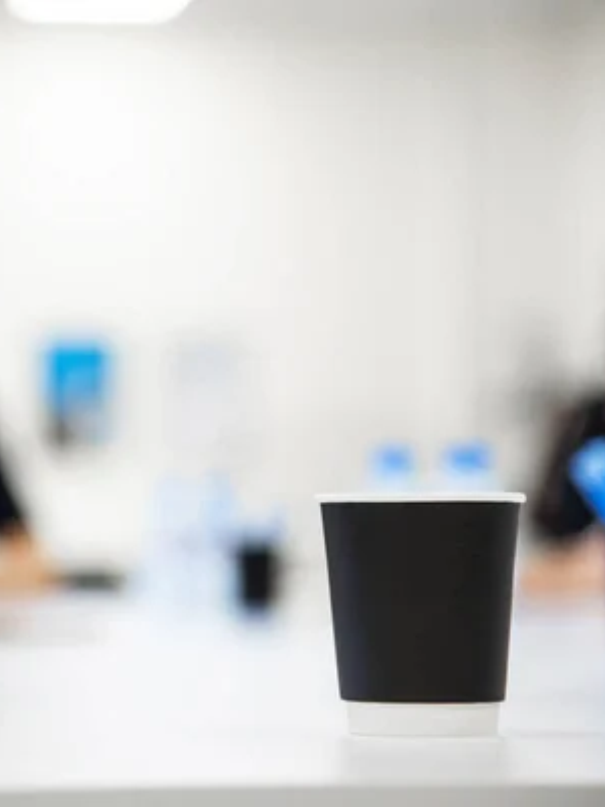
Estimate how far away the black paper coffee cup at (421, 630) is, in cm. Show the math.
Edges: (421, 496), (421, 735)
Real span ≈ 10.9 cm
Span in the image = 735 - 496 = 239 px
Focal length ≈ 3080 px
Depth = focal length · real span / span in the image = 3080 · 10.9 / 239 = 140.5 cm
